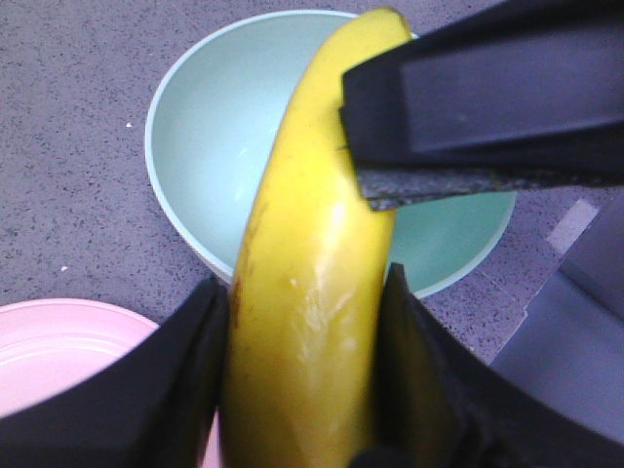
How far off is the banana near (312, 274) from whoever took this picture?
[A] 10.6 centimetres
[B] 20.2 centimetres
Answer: [A]
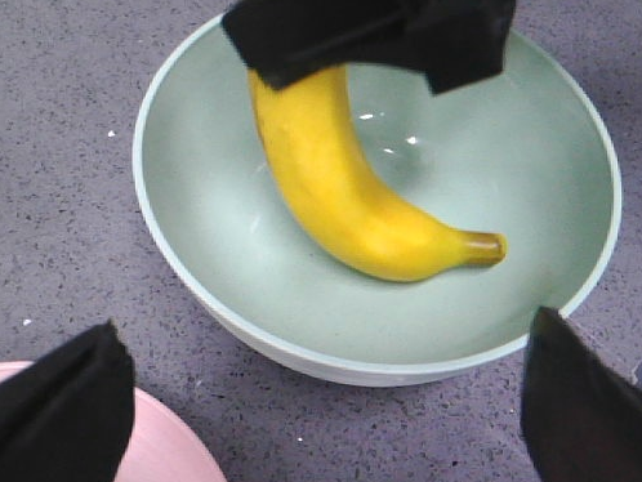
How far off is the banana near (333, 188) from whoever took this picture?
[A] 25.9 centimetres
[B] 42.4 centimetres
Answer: [A]
